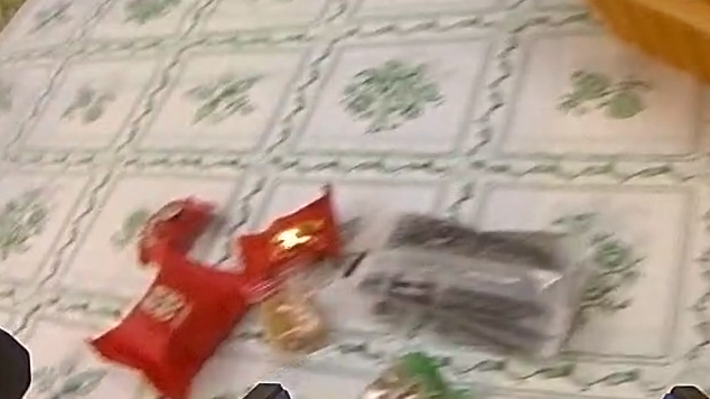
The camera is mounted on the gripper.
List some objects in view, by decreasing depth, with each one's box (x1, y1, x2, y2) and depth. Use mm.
- red wrapped candy: [138, 197, 216, 267]; 347 mm
- red wrapped candy: [237, 189, 342, 298]; 321 mm
- gold wrapped candy: [259, 278, 328, 354]; 301 mm
- clear plastic packet: [351, 214, 585, 359]; 272 mm

